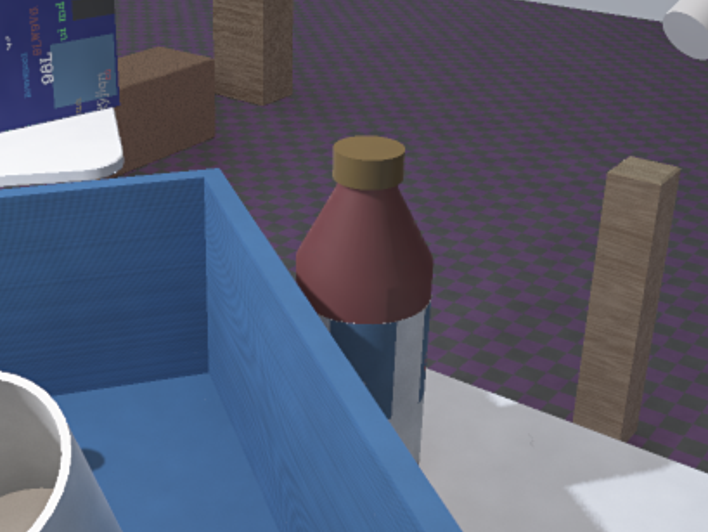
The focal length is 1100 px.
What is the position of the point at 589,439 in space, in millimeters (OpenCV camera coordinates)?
(120, 88, 573)

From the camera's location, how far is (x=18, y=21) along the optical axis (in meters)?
0.626

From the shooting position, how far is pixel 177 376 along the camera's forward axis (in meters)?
0.603

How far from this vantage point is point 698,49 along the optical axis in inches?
21.27

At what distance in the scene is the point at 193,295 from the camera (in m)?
0.585

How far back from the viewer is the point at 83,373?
1.910 ft

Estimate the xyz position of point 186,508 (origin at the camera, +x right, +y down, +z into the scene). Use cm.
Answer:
(-7.7, 11.1, 50.4)

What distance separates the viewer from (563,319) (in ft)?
7.660

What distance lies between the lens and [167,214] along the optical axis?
22.01 inches

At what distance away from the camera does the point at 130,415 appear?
569mm

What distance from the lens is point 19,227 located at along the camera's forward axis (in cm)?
53.5
